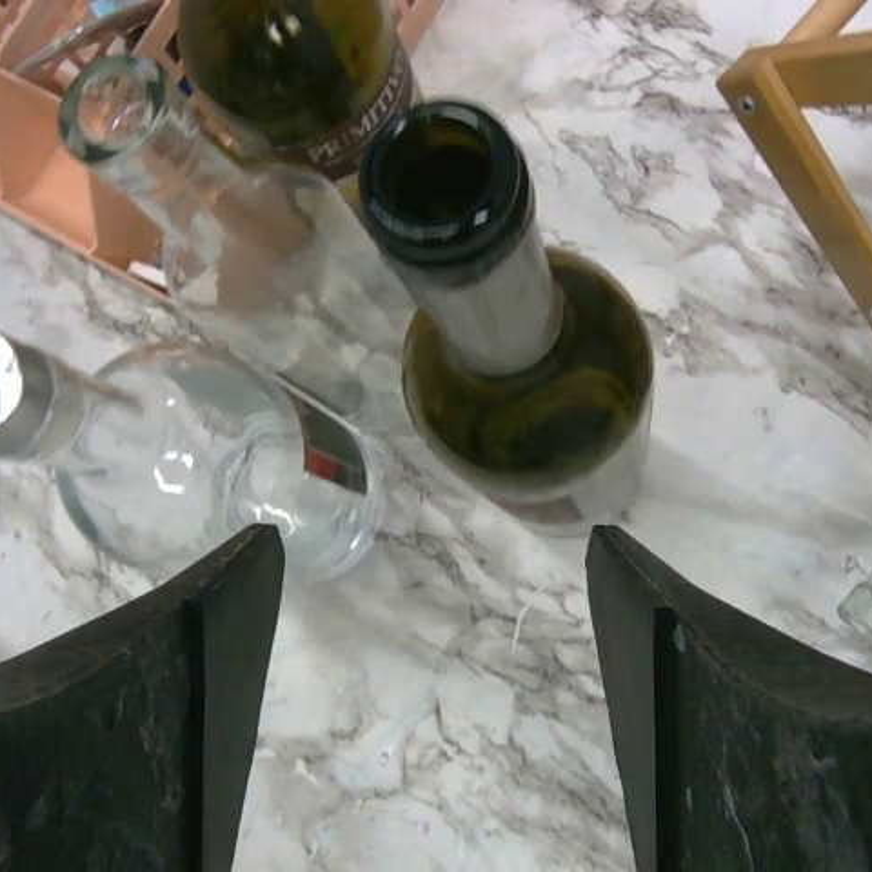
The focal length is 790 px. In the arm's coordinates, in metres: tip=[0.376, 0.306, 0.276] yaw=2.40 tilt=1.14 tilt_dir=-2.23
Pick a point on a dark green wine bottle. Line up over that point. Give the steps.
Dark green wine bottle: pixel (298, 68)
Going straight down, the gripper lands at: (555, 606)
Gap right in the picture ≈ -0.060 m
Gap up in the picture ≈ 0.163 m
Picture right, in the arm's axes = (cos(yaw), sin(yaw)) = (cos(2.40), sin(2.40)) = (-0.737, 0.675)
Picture up, in the arm's axes = (-sin(yaw), cos(yaw)) = (-0.675, -0.737)
Move = gap right * picture right + gap up * picture up = -0.060 * (-0.737, 0.675) + 0.163 * (-0.675, -0.737) = (-0.066, -0.161) m
New position = tip + move = (0.376, 0.306) + (-0.066, -0.161) = (0.310, 0.145) m
Distance to move = sqrt((-0.066)^2 + (-0.161)^2) = 0.174 m
Lined up before moving (within 0.02 m)? 0.174 >= 0.02, so no
